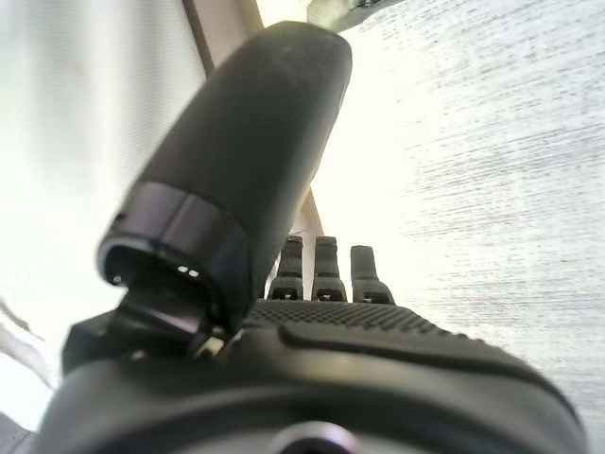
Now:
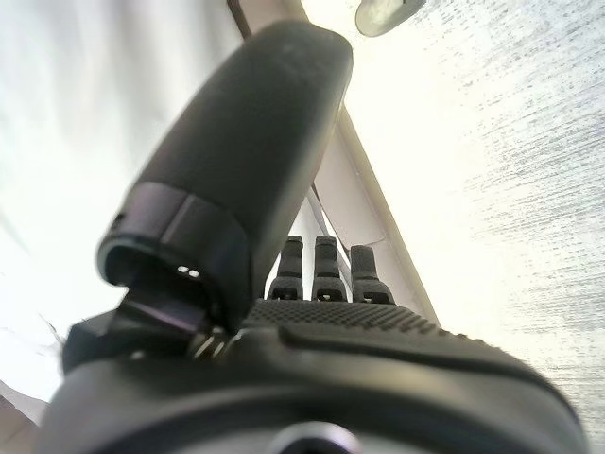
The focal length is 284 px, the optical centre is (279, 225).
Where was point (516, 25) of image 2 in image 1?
[442, 56]
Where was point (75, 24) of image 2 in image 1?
out of view
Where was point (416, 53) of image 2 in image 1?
[358, 63]
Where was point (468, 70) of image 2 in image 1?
[398, 89]
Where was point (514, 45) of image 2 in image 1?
[438, 74]
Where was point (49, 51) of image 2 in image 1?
out of view
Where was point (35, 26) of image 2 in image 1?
out of view
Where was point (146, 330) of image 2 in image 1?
on the gripper
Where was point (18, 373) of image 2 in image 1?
out of view
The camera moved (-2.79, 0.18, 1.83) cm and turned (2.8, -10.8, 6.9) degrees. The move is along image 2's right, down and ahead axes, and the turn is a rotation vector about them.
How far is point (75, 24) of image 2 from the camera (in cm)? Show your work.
Same point in image 1: out of view, so can't triangulate
Depth: about 34.6 cm
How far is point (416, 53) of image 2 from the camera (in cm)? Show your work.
Same point in image 1: (358, 63)
Lens distortion: small
With the camera's turn undone = (358, 63) rotated by (-2.8, 10.8, -6.9) degrees = (396, 59)
Disparity in x = 396 - 416 = -20 px
Pixels from centre = 396 - 279 = 117 px
Depth = (focal length * move right - pixels from centre * move ahead) / disparity = (284 * (-2.79) - 117 * 1.83) / (-20) = (-792.36 - 214.11) / (-20) = -1006.47 / (-20) = 50.3 cm
